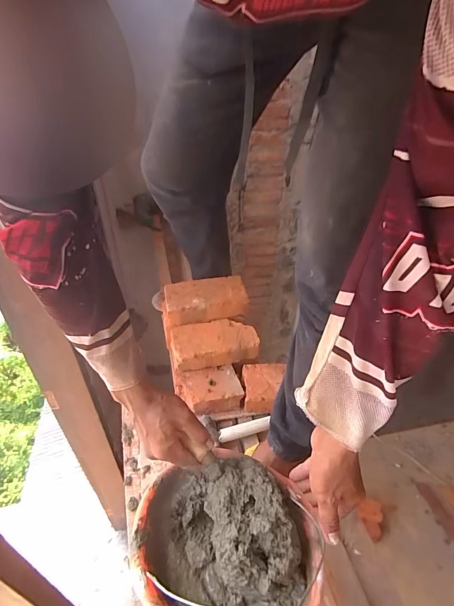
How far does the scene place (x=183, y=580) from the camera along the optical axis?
1.346ft

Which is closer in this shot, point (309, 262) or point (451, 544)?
point (309, 262)

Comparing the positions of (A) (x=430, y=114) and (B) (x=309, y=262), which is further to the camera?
(B) (x=309, y=262)

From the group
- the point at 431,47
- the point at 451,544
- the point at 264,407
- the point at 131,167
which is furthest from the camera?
the point at 451,544

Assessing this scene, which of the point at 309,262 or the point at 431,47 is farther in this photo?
the point at 309,262

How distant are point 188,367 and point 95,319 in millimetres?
449

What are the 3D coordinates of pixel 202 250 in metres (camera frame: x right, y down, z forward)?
(-0.064, -0.123, 0.893)

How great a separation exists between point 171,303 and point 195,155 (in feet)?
1.08

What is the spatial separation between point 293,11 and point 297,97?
1568 mm

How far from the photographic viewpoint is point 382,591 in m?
0.52

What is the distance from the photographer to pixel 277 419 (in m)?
0.62

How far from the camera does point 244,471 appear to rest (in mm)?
449

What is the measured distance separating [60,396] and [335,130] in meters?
1.00

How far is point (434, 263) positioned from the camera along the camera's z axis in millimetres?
265

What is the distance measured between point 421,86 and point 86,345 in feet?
1.23

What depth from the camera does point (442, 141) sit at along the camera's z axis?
0.717ft

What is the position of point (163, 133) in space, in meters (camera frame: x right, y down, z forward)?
(-0.116, -0.301, 0.676)

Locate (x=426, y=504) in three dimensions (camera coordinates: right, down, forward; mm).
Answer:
(1322, 1341, 2250)

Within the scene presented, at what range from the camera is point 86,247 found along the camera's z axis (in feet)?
1.26

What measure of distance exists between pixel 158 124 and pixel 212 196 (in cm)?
16.2

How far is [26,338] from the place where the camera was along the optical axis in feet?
2.95

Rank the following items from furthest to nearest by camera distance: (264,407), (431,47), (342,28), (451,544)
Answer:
(451,544) → (264,407) → (342,28) → (431,47)

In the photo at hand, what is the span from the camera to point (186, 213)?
2.544ft
